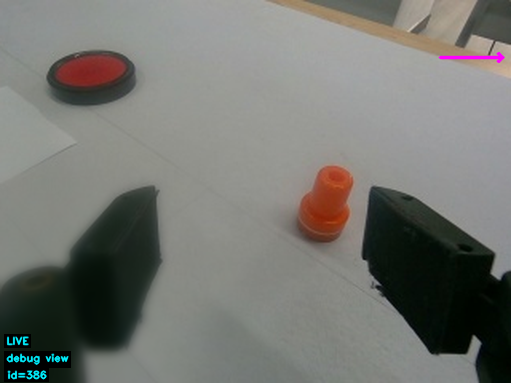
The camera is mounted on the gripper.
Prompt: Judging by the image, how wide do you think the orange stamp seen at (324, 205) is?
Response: 2.4 cm

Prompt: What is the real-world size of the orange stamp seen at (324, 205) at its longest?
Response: 4.0 cm

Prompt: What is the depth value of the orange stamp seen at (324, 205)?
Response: 17.3 cm

